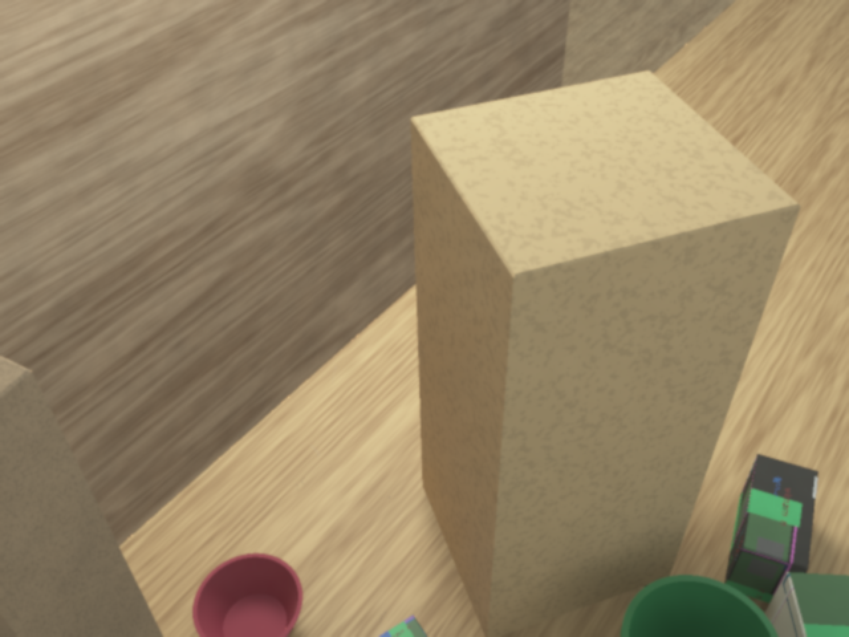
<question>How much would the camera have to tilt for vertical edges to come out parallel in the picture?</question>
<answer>Around 44°</answer>
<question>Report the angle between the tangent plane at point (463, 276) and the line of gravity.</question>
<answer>Around 0°</answer>
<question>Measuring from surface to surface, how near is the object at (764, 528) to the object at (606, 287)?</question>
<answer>Around 2.7 centimeters</answer>
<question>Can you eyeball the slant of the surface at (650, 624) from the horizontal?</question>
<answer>Around 79°</answer>
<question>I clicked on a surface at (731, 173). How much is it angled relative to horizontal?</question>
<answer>Around 0°</answer>
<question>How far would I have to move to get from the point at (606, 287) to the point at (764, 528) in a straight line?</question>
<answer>Around 21.6 centimeters</answer>
